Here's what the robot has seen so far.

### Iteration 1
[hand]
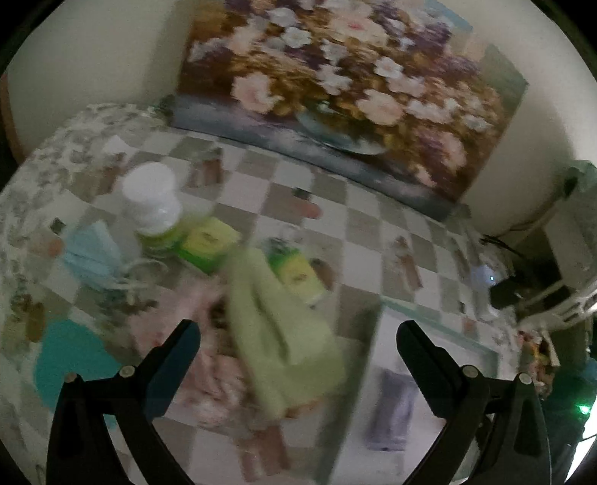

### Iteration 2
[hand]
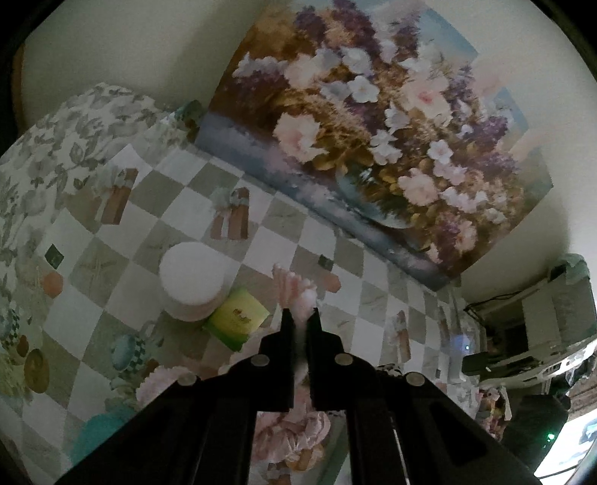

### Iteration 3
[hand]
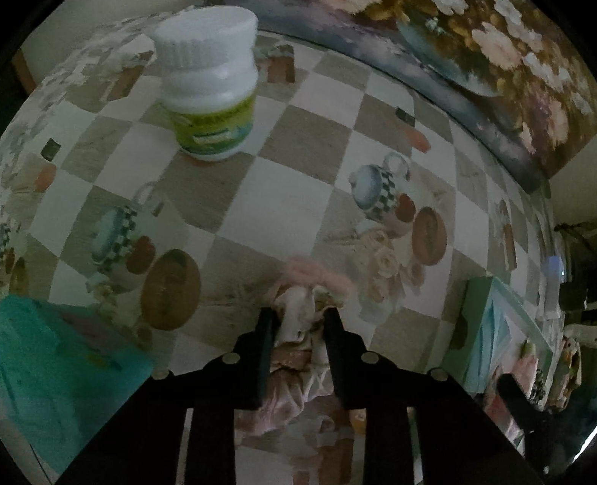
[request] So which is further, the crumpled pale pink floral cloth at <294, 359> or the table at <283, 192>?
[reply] the table
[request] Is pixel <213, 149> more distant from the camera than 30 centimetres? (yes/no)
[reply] no
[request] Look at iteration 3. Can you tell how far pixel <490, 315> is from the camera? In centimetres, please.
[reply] 14.2 centimetres
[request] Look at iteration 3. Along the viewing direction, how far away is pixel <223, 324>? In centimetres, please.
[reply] 13.2 centimetres
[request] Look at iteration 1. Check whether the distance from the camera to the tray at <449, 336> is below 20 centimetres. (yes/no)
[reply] no
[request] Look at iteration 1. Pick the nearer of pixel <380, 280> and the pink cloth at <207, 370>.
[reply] the pink cloth at <207, 370>
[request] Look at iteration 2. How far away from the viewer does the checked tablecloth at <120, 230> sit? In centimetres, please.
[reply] 22.5 centimetres
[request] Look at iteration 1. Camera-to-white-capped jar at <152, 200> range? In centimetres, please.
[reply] 16.4 centimetres
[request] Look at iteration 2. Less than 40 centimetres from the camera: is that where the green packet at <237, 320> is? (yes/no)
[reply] yes
